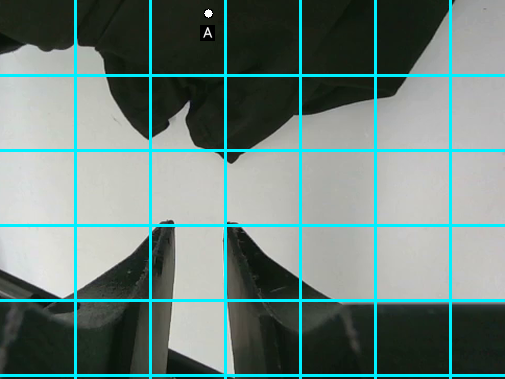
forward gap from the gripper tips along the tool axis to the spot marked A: 146 mm
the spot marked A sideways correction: right: 5 mm
